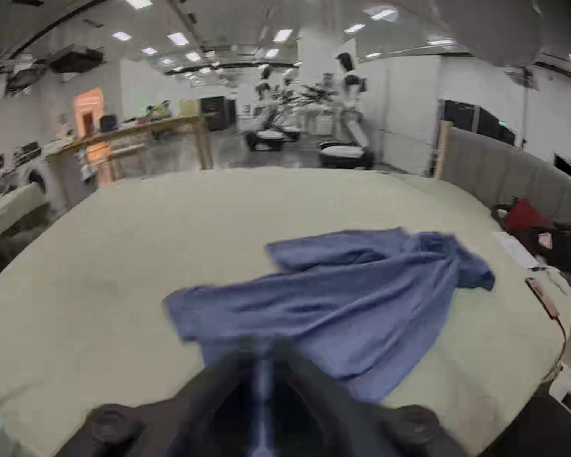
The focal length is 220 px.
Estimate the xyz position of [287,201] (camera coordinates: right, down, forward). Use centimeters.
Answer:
(0.8, -8.7, 68.4)

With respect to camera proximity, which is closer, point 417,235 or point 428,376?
point 428,376

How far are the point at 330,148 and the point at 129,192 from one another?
224.7 centimetres

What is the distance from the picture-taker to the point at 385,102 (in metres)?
2.834

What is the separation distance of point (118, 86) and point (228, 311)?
7.364 metres

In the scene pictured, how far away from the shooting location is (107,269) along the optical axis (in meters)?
0.356

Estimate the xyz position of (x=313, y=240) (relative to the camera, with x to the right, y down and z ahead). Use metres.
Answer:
(0.061, 0.026, 0.472)

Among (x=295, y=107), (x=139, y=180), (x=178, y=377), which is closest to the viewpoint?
(x=178, y=377)

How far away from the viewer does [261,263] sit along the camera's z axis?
411 millimetres

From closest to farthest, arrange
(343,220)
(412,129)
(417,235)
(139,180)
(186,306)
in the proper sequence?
1. (186,306)
2. (417,235)
3. (343,220)
4. (139,180)
5. (412,129)

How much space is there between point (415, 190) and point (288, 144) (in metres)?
3.887

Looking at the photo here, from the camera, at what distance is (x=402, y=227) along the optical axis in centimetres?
56.5

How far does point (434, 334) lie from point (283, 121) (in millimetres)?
5016

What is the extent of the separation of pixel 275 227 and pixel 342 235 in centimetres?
16.4

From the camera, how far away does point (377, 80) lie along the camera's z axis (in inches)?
110.96

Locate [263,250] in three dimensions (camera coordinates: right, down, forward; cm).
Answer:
(-4.5, 4.6, 44.7)

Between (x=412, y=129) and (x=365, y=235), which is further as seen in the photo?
(x=412, y=129)

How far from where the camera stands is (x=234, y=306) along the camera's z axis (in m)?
0.306

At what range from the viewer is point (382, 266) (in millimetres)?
360

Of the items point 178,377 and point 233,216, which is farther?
point 233,216

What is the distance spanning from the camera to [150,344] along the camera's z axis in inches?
9.18

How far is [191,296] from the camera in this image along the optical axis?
0.317 meters

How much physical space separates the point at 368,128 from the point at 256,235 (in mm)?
3669
